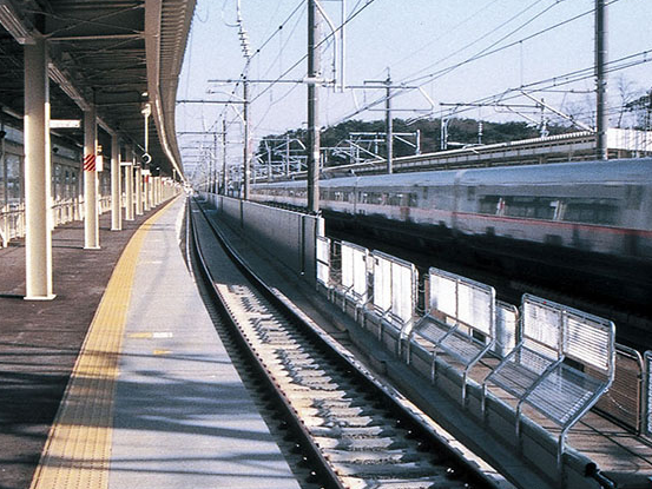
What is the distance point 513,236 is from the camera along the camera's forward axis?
20.0m

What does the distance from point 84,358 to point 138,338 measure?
6.03 feet

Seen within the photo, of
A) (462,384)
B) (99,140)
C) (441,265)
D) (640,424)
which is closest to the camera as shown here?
(640,424)

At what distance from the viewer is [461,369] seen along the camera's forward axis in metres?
10.9

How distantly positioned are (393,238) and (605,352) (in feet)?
78.6

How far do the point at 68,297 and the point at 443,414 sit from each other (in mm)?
10170

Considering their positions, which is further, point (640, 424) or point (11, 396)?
point (11, 396)

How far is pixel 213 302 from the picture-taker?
20026mm

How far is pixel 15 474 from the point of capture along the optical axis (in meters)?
7.52

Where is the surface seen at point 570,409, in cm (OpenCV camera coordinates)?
(162, 110, 743)

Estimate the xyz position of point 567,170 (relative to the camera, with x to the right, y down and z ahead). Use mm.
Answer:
(3751, -1150, 17522)

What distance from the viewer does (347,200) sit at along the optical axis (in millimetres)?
37791

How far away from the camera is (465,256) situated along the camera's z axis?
2449cm

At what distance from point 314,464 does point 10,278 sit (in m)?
14.8

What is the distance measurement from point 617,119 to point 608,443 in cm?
5102

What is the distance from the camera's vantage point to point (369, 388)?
35.8ft

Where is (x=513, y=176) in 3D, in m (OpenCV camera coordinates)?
(3.38, -1.23, 20.36)

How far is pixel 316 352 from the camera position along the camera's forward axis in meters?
13.8

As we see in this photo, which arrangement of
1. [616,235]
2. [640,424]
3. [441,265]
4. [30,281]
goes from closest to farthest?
[640,424] < [616,235] < [30,281] < [441,265]

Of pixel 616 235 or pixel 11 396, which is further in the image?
pixel 616 235

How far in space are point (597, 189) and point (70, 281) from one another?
10.4 metres

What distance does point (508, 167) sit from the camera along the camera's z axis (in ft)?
68.9

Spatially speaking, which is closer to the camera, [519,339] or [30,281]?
[519,339]
